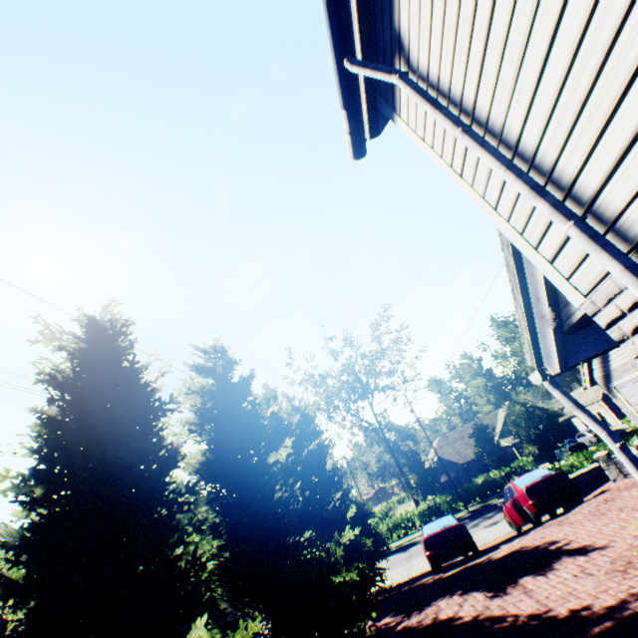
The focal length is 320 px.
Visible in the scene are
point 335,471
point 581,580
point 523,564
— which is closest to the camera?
point 581,580

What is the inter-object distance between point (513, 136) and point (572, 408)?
2.56 metres

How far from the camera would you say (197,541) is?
5.43 metres

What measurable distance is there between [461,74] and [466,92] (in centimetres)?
13

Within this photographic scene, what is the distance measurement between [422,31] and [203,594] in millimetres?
7583

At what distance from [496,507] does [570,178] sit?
31155 mm

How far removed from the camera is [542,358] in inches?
129

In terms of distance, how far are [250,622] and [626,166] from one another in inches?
280

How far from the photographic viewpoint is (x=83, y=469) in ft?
16.0

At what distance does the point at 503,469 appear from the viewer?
107 ft

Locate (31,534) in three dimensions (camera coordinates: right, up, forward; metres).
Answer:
(-4.35, -3.27, 4.83)

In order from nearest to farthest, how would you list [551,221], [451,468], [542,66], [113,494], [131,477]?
1. [542,66]
2. [551,221]
3. [113,494]
4. [131,477]
5. [451,468]

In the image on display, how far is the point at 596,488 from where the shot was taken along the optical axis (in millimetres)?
15133

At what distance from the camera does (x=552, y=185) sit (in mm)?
2109

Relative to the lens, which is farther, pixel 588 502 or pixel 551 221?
pixel 588 502

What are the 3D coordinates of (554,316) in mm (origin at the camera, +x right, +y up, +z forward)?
(2133, 23, 2887)

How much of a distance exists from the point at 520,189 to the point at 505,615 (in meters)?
7.96

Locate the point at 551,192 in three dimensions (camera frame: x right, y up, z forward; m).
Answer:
(1.56, 0.85, 2.14)

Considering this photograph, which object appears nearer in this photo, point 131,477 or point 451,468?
point 131,477

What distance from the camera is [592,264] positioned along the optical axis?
2094 mm

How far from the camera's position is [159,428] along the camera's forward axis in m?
6.25

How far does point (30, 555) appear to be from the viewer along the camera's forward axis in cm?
443

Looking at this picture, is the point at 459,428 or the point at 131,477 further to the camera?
the point at 459,428
